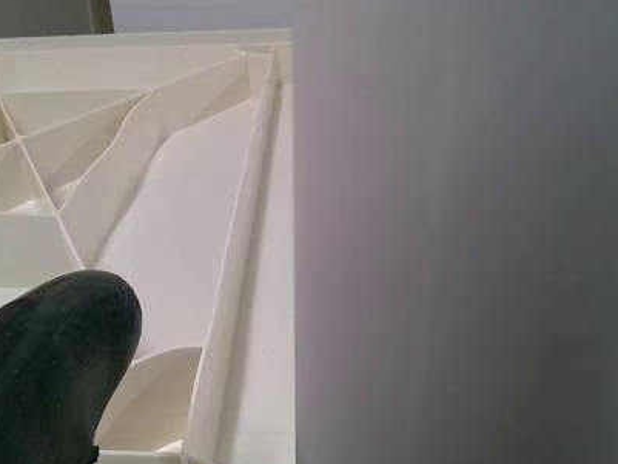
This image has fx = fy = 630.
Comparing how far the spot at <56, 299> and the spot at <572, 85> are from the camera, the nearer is the spot at <572, 85>.
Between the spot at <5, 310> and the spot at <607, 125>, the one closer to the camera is the spot at <607, 125>.
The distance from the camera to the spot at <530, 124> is 52 millimetres.
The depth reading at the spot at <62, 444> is 67 millimetres.
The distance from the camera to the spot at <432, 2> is 52 millimetres.
